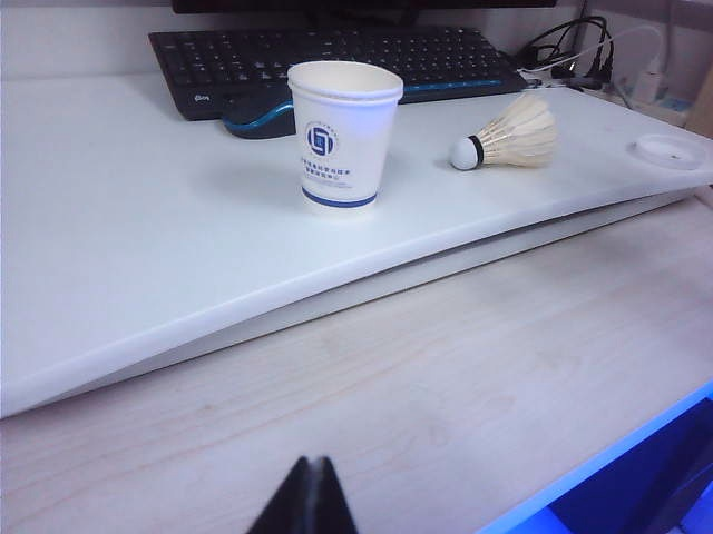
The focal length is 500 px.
Input: Checking: how far is the cream feathered badminton from my camera right now in centimetres?
Output: 43.2
Input: Checking: how far is the white paper cup from my camera right now in centimetres?
Output: 28.9
Input: From end to end, how long is the white paper cup in centimetres?
Output: 9.8
Input: Looking at the picture, what's the actual width of the white paper cup in centimetres?
Output: 5.8
